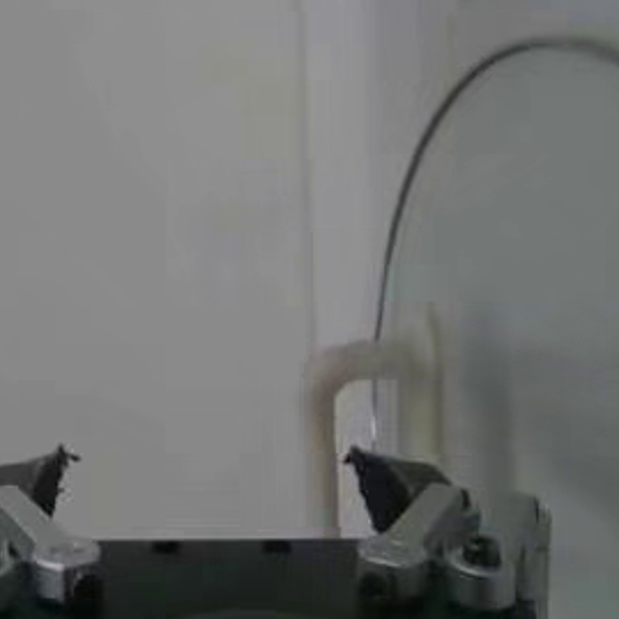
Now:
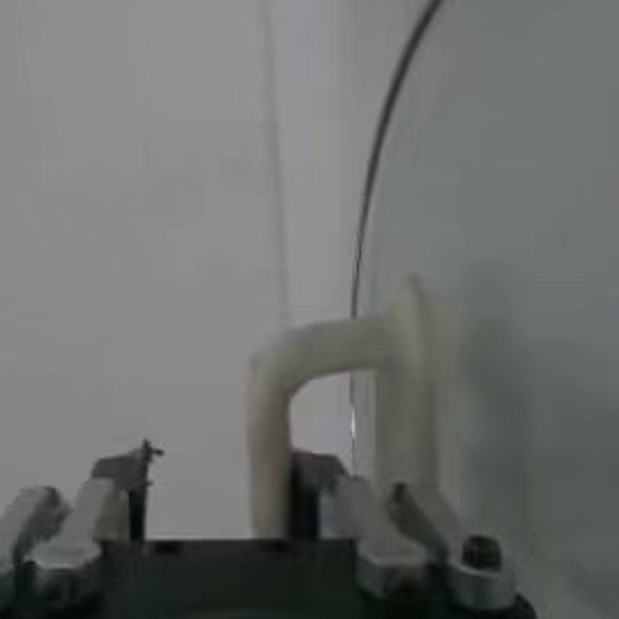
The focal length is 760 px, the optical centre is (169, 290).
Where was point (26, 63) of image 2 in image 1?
[87, 112]
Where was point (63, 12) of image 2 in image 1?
[120, 68]
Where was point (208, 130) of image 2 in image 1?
[245, 174]
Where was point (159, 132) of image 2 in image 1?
[202, 175]
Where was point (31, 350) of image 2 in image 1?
[82, 366]
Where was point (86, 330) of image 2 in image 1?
[132, 349]
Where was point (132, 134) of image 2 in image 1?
[178, 177]
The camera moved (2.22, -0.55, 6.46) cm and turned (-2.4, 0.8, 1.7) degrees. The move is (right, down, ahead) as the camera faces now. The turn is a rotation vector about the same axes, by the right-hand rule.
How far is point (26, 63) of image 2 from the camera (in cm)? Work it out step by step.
Same point in image 1: (87, 112)
Lens distortion: small
Corrected for the turn = (87, 112) rotated by (2.4, -0.8, -1.7) degrees = (70, 80)
Disparity in x = 70 - 26 = 44 px
Pixels from centre = 70 - 169 = -99 px
Depth = (focal length * move right - pixels from centre * move ahead) / disparity = (760 * 2.22 - (-99) * 6.46) / 44 = (1687.2 - (-639.54)) / 44 = 2326.74 / 44 = 52.9 cm
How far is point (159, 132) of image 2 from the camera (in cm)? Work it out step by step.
Same point in image 1: (202, 175)
Lens distortion: small
Corrected for the turn = (202, 175) rotated by (2.4, -0.8, -1.7) degrees = (188, 141)
Disparity in x = 188 - 159 = 29 px
Pixels from centre = 188 - 169 = 19 px
Depth = (focal length * move right - pixels from centre * move ahead) / disparity = (760 * 2.22 - 19 * 6.46) / 29 = (1687.2 - 122.74) / 29 = 1564.46 / 29 = 53.9 cm
